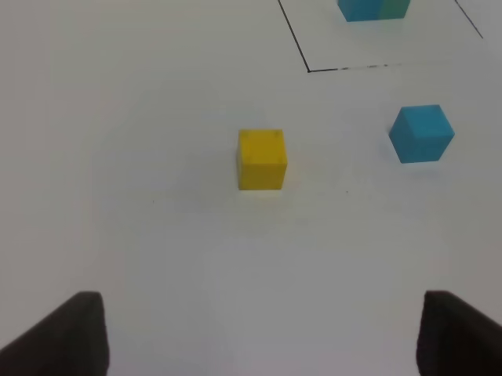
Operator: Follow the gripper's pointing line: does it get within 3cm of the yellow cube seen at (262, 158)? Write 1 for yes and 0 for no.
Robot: 0
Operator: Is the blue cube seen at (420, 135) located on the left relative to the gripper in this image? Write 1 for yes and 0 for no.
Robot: 0
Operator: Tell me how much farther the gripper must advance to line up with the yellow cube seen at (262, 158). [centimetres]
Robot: Approx. 28.8cm.
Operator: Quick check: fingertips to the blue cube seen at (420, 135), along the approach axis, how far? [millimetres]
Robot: Approx. 329mm.
